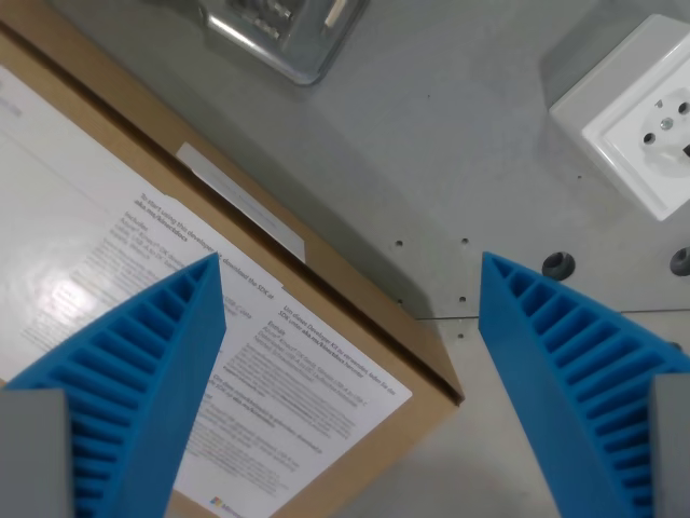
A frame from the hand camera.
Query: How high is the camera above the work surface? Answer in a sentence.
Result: It's 328mm up.
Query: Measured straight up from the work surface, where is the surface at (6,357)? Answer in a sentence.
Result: Its height is 56mm.
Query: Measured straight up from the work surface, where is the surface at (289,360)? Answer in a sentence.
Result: It's 60mm up.
